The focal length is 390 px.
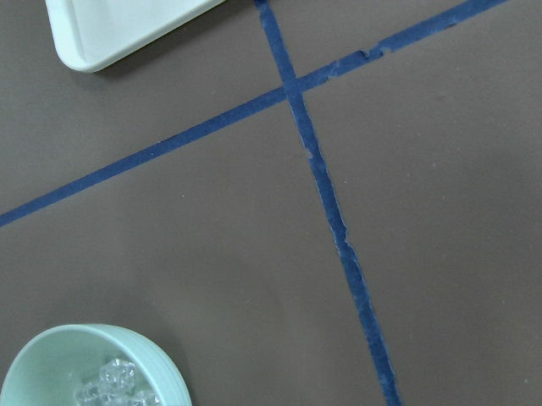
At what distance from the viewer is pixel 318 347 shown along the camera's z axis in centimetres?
24.4

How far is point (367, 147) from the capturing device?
239 millimetres

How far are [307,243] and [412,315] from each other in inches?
2.91

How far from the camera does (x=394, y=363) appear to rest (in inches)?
9.00

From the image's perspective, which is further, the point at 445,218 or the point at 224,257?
the point at 224,257

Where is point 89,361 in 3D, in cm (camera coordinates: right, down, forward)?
(-13.0, 11.4, 27.9)

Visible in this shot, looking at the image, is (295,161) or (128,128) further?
(128,128)

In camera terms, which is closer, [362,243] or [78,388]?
[362,243]

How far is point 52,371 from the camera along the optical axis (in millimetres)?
272

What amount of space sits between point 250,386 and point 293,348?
4.1 centimetres

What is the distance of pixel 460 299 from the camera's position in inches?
8.60

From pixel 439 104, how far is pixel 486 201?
0.202 feet

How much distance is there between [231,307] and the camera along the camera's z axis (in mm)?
266

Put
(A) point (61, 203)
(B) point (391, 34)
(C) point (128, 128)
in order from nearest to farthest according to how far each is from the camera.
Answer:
1. (B) point (391, 34)
2. (C) point (128, 128)
3. (A) point (61, 203)

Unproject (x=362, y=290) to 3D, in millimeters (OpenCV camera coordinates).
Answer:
(55, 54, 236)

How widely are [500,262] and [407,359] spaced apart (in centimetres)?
7.5

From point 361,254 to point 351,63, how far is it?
0.391 feet

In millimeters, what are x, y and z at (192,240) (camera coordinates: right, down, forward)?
(-56, 28, 278)

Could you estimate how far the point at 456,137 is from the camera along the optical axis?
223 mm

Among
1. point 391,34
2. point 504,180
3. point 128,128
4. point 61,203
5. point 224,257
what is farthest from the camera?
point 61,203

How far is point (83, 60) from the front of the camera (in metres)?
0.309

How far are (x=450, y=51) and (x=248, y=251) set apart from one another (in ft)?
0.570

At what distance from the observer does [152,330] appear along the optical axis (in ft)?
0.939
